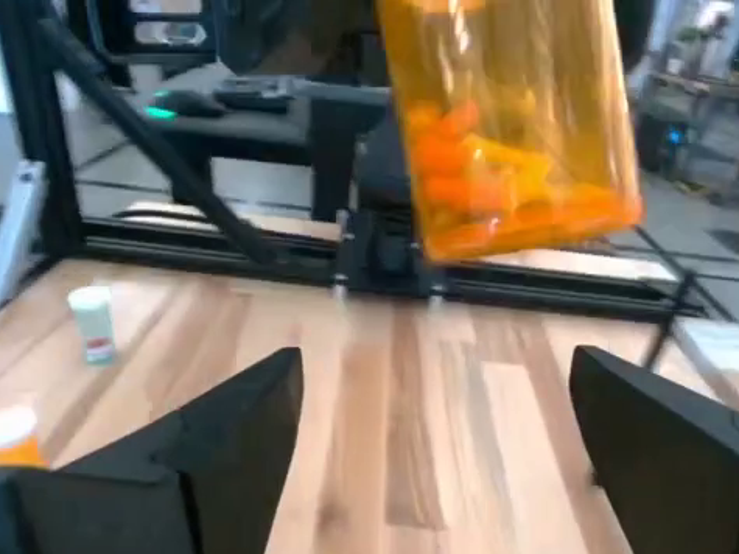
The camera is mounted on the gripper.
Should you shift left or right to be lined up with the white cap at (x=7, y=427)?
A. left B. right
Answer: A. left
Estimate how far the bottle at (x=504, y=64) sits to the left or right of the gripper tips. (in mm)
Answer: Right: 11 mm.
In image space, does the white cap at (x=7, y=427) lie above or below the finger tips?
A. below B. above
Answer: A. below
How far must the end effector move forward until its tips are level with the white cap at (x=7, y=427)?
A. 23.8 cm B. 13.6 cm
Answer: B. 13.6 cm
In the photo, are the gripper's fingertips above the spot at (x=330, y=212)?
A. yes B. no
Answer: B. no
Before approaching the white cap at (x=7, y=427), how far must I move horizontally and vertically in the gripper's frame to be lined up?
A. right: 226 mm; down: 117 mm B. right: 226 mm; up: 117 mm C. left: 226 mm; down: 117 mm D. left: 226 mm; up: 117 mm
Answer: C. left: 226 mm; down: 117 mm
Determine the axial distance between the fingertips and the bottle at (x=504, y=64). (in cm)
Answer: 0.9 cm.
